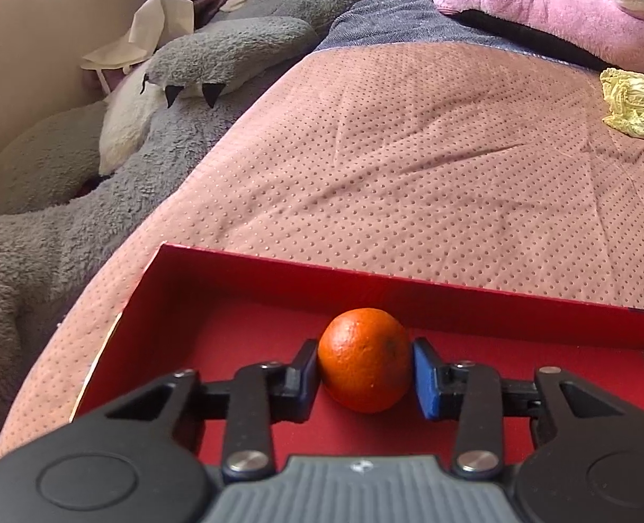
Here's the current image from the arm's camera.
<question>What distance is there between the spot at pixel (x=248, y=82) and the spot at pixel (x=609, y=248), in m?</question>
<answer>0.640</answer>
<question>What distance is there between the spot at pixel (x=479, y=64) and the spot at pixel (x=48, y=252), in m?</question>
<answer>0.644</answer>
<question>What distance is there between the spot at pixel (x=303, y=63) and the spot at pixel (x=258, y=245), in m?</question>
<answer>0.303</answer>
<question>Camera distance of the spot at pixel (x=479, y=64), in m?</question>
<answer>0.348</answer>
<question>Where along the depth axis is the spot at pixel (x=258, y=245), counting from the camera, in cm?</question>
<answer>22.5</answer>
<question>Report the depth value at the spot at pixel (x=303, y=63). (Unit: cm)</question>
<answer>42.6</answer>
